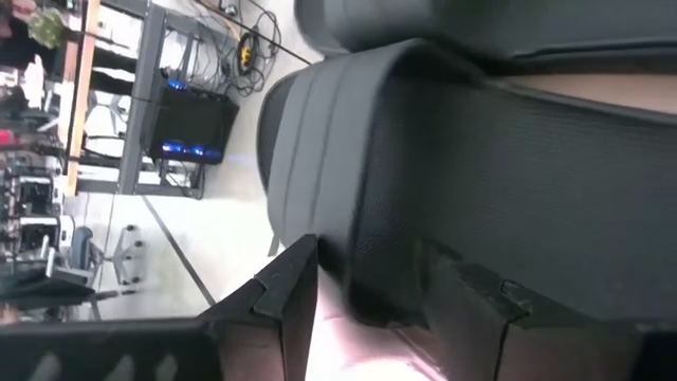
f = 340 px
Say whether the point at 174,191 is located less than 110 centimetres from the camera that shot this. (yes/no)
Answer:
No
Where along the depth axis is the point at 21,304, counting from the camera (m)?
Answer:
Approx. 2.850 metres
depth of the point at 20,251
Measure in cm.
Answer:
Approx. 376.0 centimetres
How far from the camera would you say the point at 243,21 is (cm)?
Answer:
Approx. 222.8 centimetres
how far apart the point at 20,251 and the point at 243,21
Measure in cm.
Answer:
Approx. 374.3 centimetres
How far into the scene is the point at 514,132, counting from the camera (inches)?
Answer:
Approx. 5.1 inches
